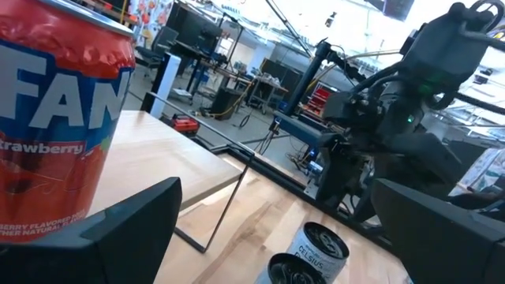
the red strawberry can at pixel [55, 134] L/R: left
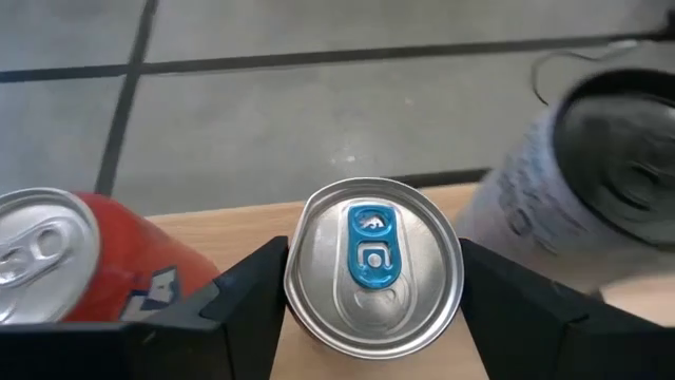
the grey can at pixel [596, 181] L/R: right
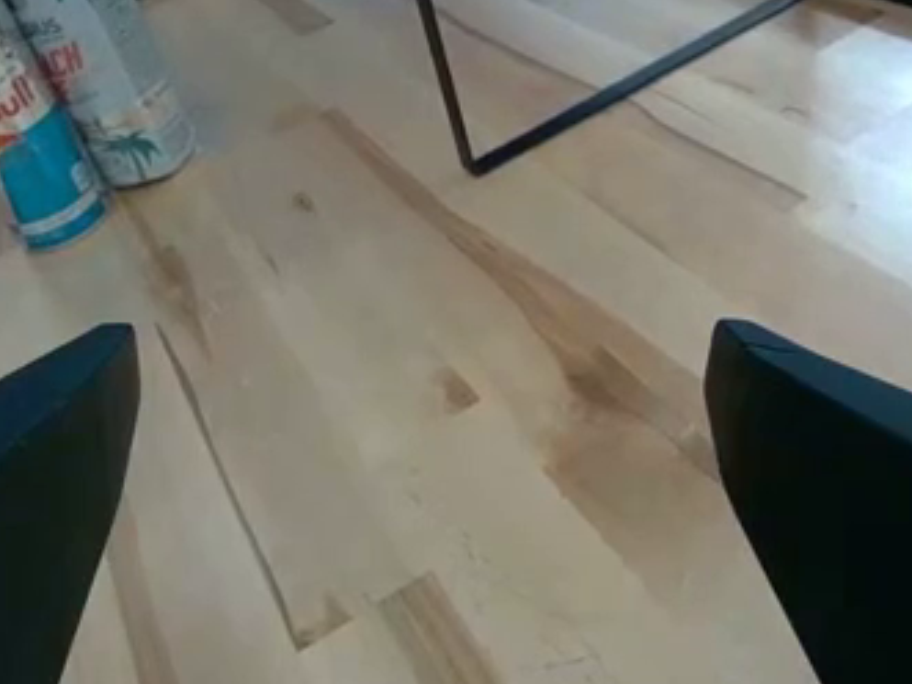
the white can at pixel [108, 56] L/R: left
